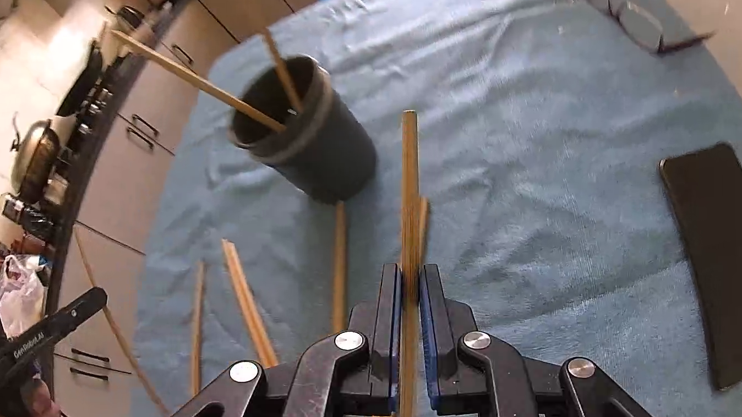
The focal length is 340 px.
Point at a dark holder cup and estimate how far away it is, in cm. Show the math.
Position in the image: (323, 152)
Edge pixels: (280, 173), (337, 93)
Span in the image = √((337 - 280)² + (173 - 93)²) = 98 px
Real span ≈ 7.0 cm
Distance from the camera = focal length × real span / span in the image = 340 × 7.0 / 98 = 24.3 cm
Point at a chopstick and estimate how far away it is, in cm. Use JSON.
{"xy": [161, 405], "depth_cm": 24.5}
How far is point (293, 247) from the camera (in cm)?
27.7
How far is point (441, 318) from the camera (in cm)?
9.0
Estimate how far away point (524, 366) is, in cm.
6.7
